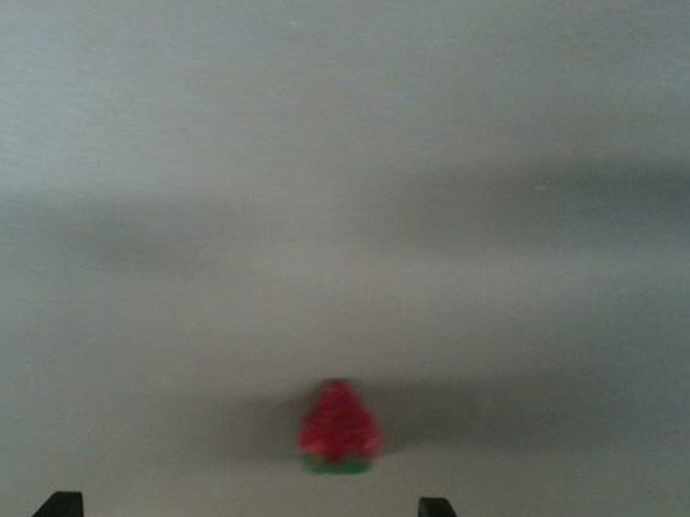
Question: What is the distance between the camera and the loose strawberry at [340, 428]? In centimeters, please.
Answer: Roughly 22.7 centimeters

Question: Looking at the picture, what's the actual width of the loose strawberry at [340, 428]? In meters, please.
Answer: Roughly 0.033 meters

